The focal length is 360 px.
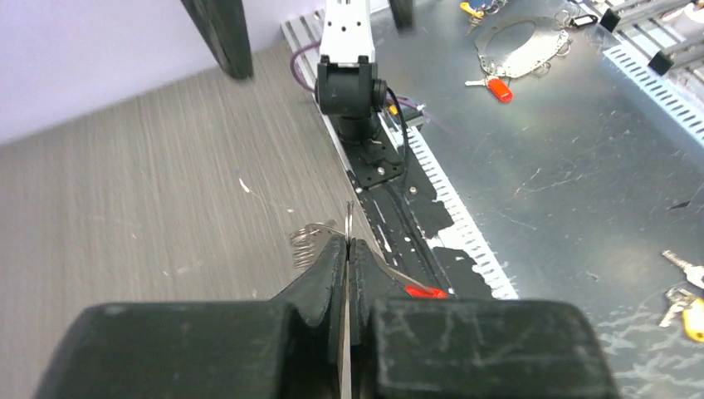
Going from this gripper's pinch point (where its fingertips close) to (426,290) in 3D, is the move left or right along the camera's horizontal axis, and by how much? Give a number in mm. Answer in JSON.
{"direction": "right", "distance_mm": 95}

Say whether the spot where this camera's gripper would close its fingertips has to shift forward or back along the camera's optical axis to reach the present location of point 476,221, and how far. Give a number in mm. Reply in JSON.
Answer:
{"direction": "forward", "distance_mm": 330}

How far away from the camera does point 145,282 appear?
19.59 inches

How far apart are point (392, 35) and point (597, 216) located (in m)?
0.45

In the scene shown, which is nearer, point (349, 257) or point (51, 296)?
point (349, 257)

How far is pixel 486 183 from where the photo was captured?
19.78 inches

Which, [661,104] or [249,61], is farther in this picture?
[661,104]

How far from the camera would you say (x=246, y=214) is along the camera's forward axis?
1.731 ft

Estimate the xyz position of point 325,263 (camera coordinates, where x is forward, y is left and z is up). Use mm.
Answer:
(112, 8, -19)

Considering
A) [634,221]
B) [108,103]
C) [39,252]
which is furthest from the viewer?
[108,103]

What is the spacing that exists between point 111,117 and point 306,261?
1.555ft

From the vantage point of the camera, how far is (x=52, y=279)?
1.692 ft

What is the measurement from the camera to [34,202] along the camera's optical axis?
58.2 cm

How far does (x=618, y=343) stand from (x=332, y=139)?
17.81 inches

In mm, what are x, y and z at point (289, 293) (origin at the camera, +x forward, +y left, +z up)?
(89, 16, -23)

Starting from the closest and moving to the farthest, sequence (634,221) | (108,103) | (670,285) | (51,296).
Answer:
(670,285) < (634,221) < (51,296) < (108,103)

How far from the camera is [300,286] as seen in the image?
0.09 metres

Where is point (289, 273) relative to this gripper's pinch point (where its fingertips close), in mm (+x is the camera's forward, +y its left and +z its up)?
(330, 81, -78)

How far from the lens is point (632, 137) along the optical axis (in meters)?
0.51

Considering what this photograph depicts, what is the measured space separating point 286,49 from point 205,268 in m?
0.43

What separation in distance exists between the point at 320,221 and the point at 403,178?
135 mm

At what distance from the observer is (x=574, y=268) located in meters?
0.44

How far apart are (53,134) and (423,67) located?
0.68 m

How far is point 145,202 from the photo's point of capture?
557 mm

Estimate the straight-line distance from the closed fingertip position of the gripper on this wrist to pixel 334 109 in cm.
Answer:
33.1

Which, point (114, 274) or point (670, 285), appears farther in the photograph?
point (114, 274)

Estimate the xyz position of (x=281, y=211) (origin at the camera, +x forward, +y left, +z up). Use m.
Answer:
(0.523, 0.103, -0.014)
